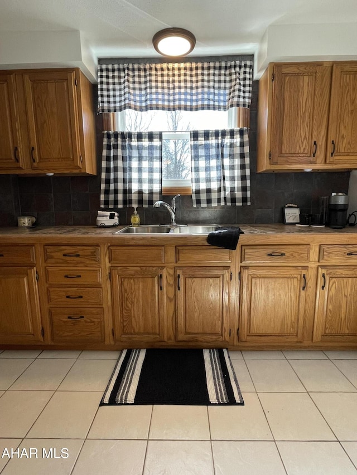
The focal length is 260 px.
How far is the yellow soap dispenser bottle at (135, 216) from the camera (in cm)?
235.9
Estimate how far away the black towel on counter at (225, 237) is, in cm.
182.5
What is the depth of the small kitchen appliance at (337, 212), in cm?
203.1
